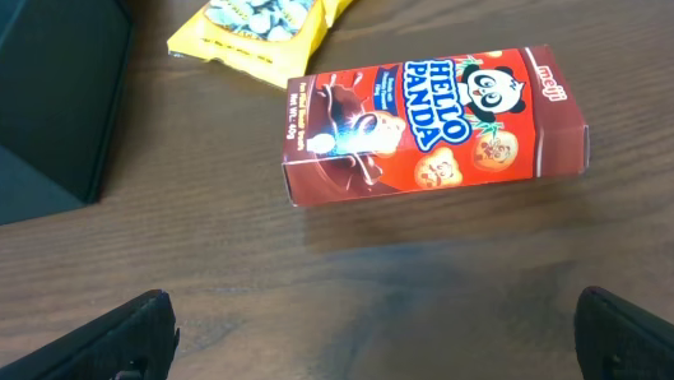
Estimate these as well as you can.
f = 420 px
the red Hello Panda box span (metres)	0.137
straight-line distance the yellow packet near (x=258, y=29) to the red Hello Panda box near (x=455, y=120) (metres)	0.161
